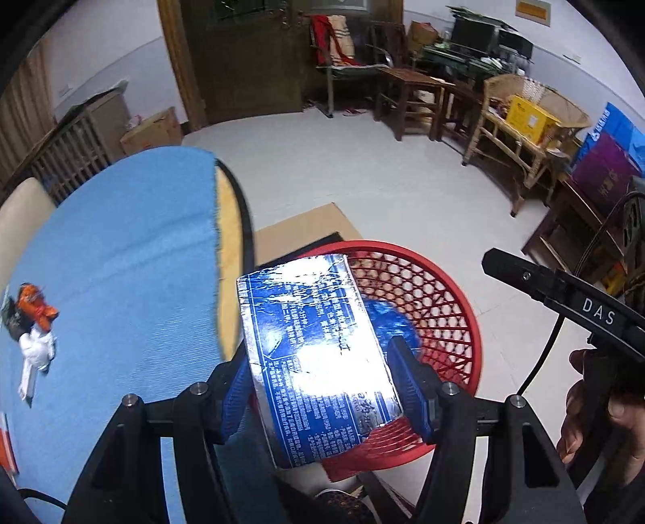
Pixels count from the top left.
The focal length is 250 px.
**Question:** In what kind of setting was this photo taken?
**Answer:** It was taken indoors, in a furnished room with a pale tiled floor.

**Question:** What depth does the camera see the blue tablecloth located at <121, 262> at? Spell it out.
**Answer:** Twenty-three centimetres

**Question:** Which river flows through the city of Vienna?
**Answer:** The Danube.

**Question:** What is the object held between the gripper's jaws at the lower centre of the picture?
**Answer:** It is a shiny blue and silver box or packet covered in printed text.

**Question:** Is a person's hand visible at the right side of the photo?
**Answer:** Yes, it is.

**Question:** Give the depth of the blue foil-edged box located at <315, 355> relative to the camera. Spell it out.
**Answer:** Nine centimetres

